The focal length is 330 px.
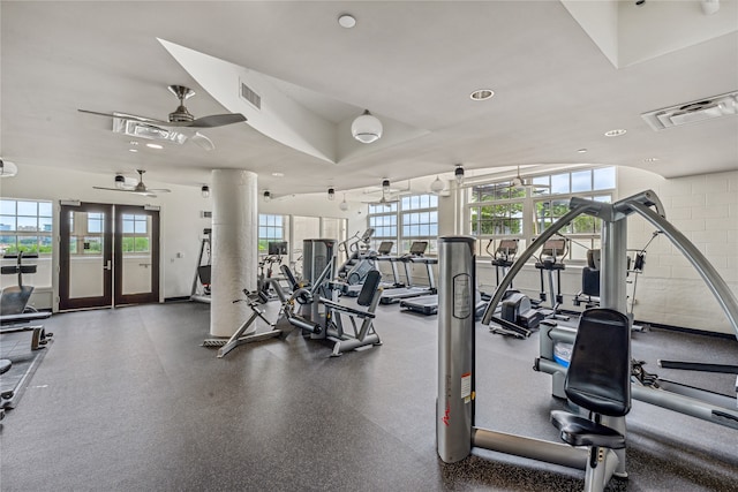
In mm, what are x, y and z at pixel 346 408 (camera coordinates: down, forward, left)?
(1424, 2934, 197)

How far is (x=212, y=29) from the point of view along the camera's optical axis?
1.80 meters

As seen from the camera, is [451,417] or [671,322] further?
[671,322]

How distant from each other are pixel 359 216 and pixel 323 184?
215 inches

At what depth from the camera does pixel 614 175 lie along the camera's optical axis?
654 centimetres

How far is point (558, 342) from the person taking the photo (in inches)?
124

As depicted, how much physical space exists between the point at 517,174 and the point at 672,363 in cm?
608

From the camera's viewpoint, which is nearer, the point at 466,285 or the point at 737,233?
the point at 466,285

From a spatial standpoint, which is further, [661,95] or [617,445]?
[661,95]

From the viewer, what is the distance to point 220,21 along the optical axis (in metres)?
1.74

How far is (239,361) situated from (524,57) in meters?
4.19

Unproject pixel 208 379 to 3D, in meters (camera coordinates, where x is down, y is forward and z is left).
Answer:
(1.43, 3.57, 1.71)

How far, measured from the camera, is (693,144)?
382 centimetres

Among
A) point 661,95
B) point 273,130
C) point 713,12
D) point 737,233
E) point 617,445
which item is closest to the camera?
point 617,445

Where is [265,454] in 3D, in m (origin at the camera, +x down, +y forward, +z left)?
(1.44, 2.31, 0.71)

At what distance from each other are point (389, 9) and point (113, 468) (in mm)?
3187

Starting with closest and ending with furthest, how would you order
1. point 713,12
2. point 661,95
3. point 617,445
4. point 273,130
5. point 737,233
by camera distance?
point 617,445 < point 713,12 < point 661,95 < point 273,130 < point 737,233

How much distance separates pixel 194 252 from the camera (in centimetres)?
841

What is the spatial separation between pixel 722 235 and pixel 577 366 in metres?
5.68

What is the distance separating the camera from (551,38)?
1906 mm

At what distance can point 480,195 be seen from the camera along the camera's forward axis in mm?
9031

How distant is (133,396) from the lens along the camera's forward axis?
315 centimetres

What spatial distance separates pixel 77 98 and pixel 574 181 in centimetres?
809
